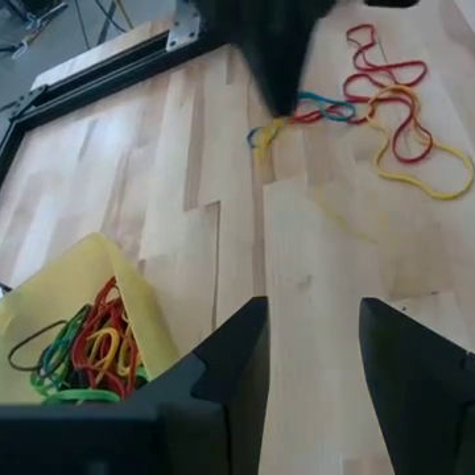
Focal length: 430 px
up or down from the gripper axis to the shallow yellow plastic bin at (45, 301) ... down
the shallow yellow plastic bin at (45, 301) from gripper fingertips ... 330 millimeters
